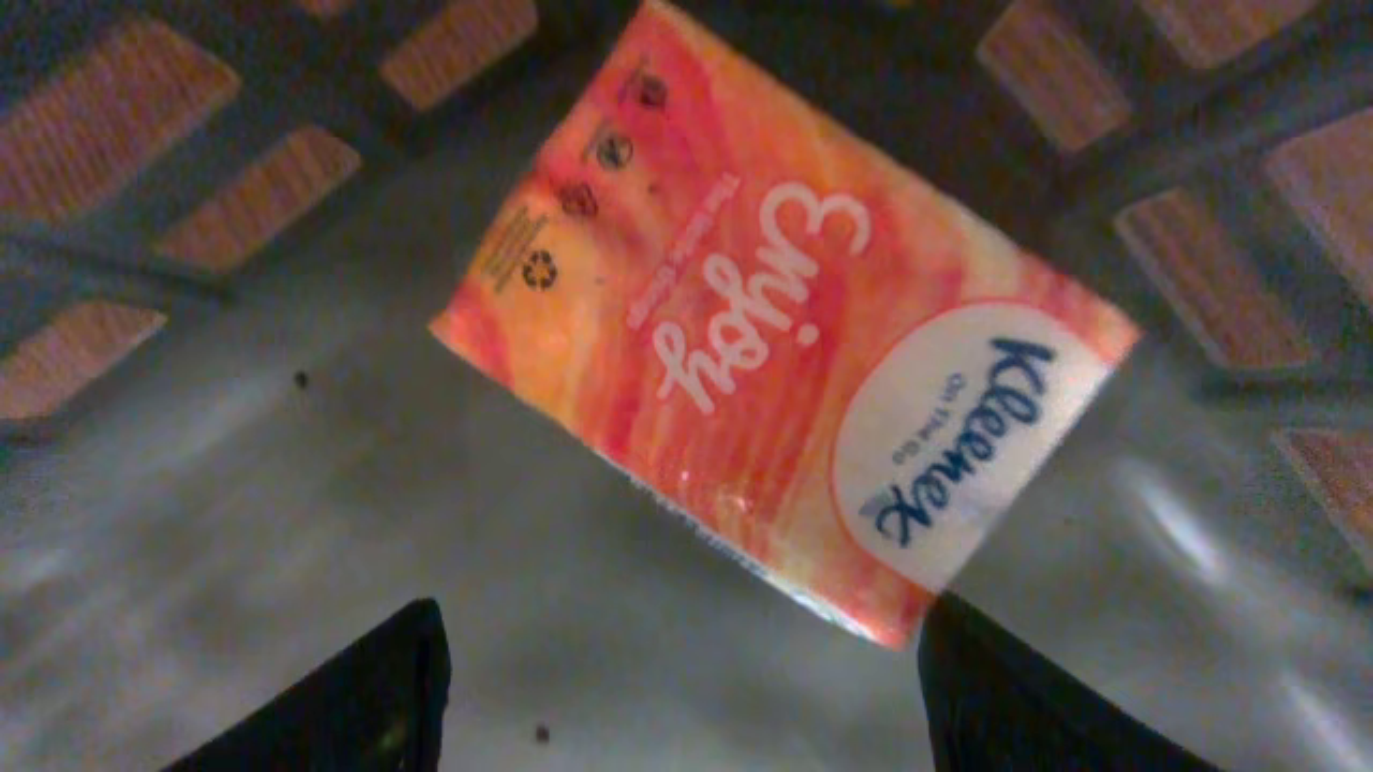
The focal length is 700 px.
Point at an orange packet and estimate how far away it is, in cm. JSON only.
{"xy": [794, 339], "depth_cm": 8.1}
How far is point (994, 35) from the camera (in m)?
0.085
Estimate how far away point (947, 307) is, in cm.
7.9
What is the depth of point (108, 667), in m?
0.120
